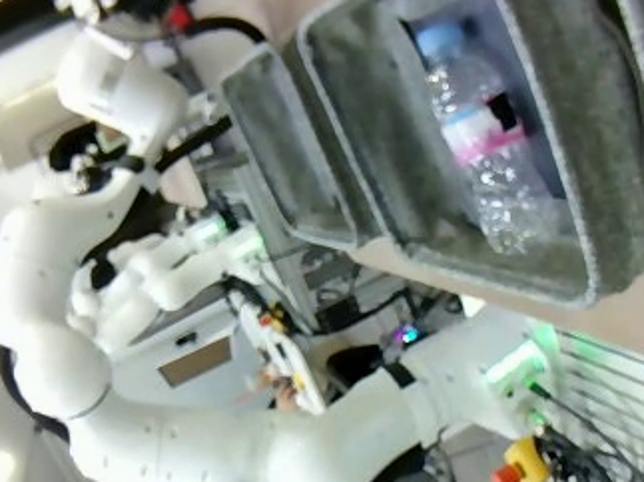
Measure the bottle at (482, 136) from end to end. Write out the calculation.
Real size ≈ 17.3 cm
Endpoints: (435, 27), (532, 250)
Size in the image = √((532 − 435)² + (250 − 27)²) = 243 px
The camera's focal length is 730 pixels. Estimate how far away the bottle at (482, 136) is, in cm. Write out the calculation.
Distance from the camera = focal length × real size / size in the image = 730 × 17.3 / 243 = 52.0 cm
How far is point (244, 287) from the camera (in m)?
2.477
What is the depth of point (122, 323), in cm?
225.7
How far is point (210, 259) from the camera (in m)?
2.241
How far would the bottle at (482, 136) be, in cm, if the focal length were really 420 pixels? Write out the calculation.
Distance from the camera = focal length × real size / size in the image = 420 × 17.3 / 243 = 29.9 cm
